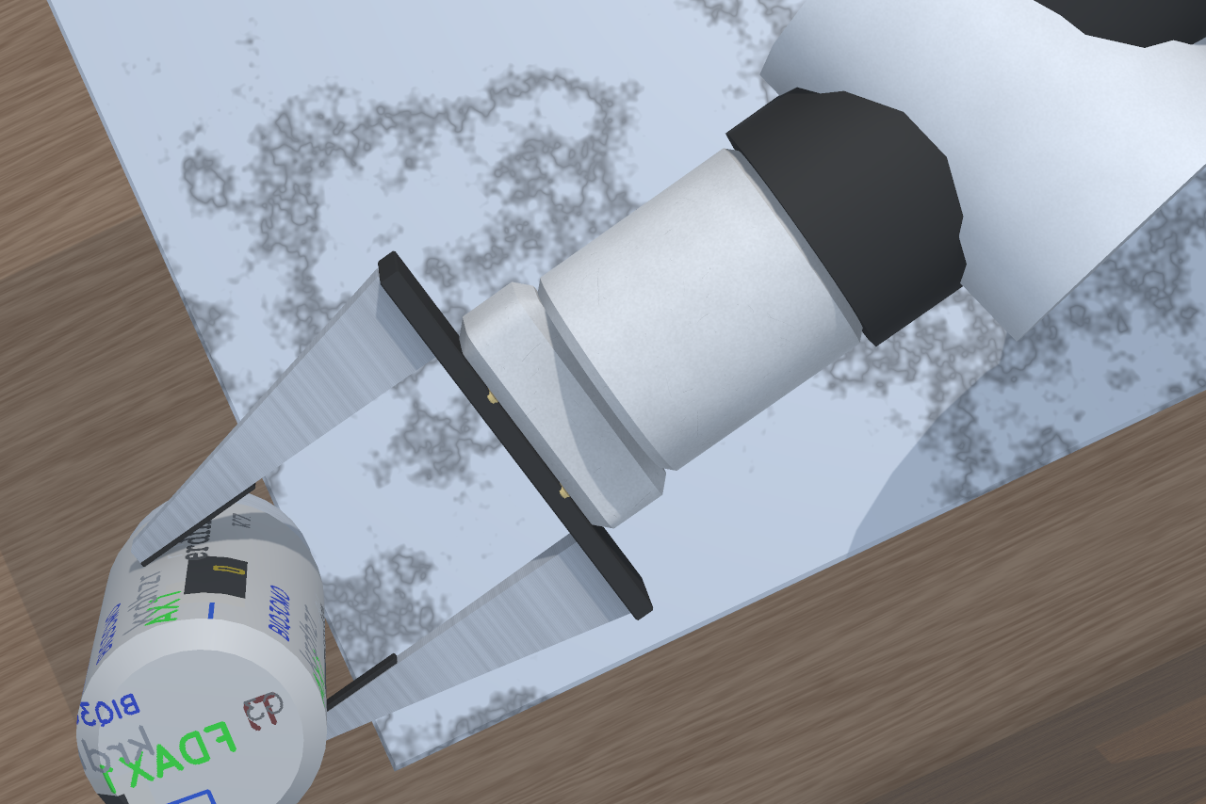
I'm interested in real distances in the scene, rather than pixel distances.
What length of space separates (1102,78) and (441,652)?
0.24 metres

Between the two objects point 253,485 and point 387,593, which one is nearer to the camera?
point 253,485

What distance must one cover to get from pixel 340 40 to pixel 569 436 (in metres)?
0.45

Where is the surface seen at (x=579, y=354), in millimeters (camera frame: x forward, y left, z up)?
(594, 6, 12)

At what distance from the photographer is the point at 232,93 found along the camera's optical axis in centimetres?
101.6

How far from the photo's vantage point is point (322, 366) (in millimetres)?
609

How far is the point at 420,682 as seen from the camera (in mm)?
641

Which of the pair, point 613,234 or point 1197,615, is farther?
point 1197,615

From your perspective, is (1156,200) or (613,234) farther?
(613,234)

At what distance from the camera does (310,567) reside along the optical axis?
0.66 m

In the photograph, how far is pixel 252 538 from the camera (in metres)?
0.64

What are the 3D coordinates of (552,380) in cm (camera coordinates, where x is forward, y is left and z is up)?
(60.8, 1.4, 0.6)

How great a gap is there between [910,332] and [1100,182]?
422 mm

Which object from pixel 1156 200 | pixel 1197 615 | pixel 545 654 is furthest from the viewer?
pixel 1197 615

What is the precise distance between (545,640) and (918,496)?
1.221 feet

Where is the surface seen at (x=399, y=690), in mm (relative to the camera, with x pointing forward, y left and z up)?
(641, 58, -82)

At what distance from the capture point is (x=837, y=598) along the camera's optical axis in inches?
62.10

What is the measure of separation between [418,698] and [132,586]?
8.8 cm

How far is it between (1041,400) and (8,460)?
0.89 m

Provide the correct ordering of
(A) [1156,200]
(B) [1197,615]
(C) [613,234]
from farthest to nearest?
(B) [1197,615] → (C) [613,234] → (A) [1156,200]

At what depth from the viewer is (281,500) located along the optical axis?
99.7 cm

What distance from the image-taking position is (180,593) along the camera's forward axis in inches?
23.32

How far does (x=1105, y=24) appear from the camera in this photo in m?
0.57
